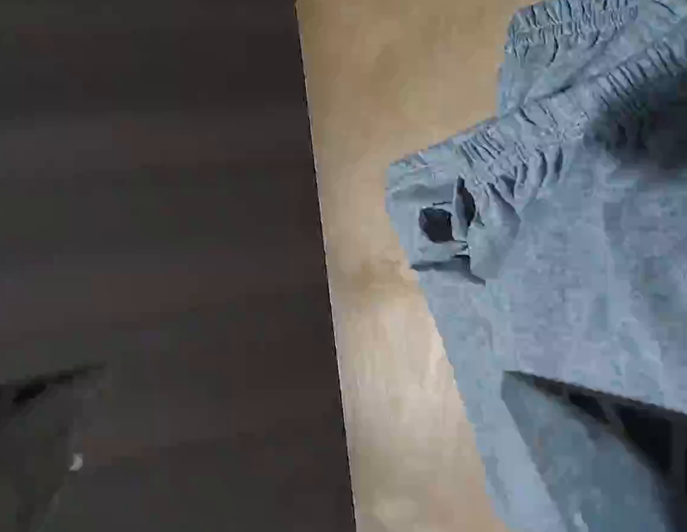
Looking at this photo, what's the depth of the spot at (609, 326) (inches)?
7.3 inches

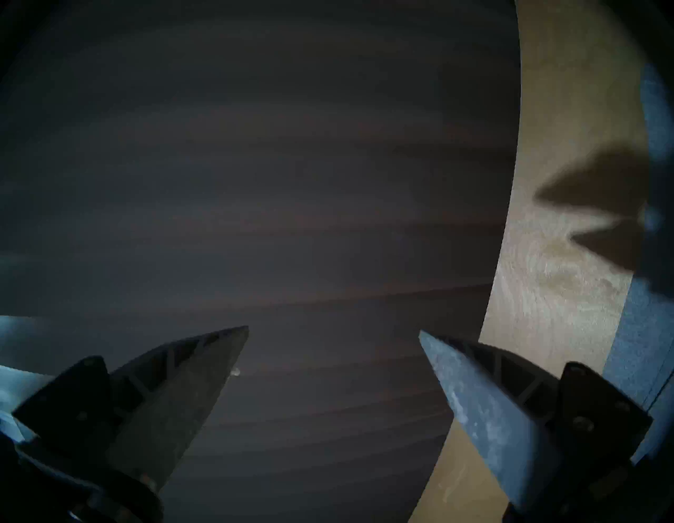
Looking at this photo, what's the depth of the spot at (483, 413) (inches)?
2.8 inches

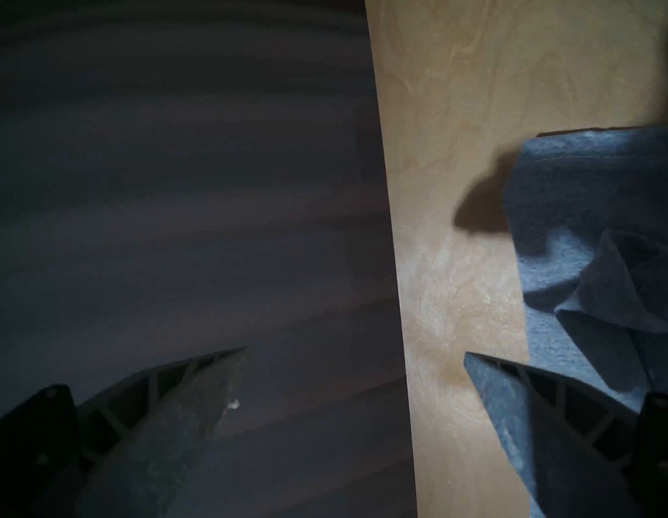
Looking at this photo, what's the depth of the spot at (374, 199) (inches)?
32.1 inches

